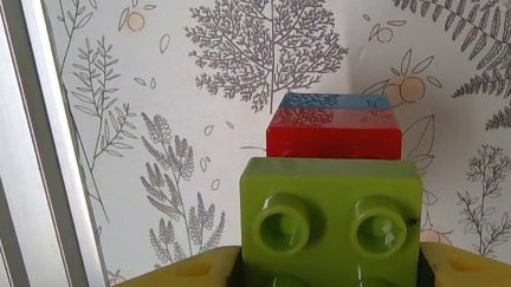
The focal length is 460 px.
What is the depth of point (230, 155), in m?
0.198
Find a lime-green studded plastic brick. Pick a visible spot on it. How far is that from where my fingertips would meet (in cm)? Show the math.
Where the fingertips would meet: pixel (329, 267), depth ≈ 9.3 cm
Lime-green studded plastic brick: pixel (329, 224), depth ≈ 8.4 cm
Ahead = object depth − fingertip depth = 8.4 − 9.3 = -0.9 cm
Right of the fingertips ≈ 0.0 cm
Down from the fingertips ≈ -1.1 cm
Total distance = √(ahead² + right² + down²) = √((-0.9)² + 0.0² + (-1.1)²) = 1.4 cm
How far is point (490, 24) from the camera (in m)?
0.177
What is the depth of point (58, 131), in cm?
20.0
